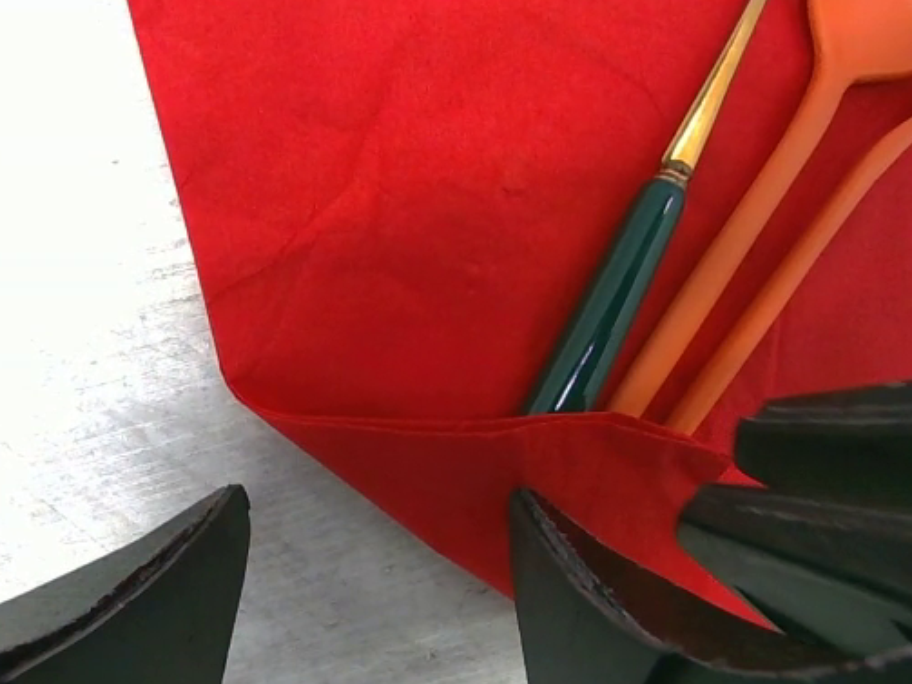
> To separate the gold shaft at (684, 153) from the orange spoon at (876, 26) by inserting the gripper between them, on which side of the orange spoon at (876, 26) does it enter in the image, right or left?
A) left
B) right
A
> In a horizontally flipped copy of this photo, which side would the orange spoon at (876, 26) be on compared with the gold shaft at (684, 153), right or left?
A) left
B) right
A
